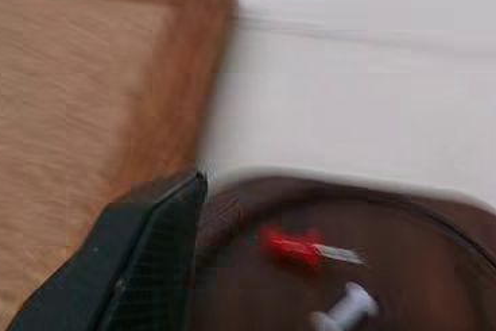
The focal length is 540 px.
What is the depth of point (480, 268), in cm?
14.4
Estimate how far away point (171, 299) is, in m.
0.079
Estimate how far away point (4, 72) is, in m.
0.162
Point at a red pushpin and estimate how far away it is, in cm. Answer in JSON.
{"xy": [305, 249], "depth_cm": 14.1}
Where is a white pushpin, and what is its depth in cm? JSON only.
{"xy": [332, 326], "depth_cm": 13.1}
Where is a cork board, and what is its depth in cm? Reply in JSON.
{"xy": [53, 80], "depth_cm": 16.3}
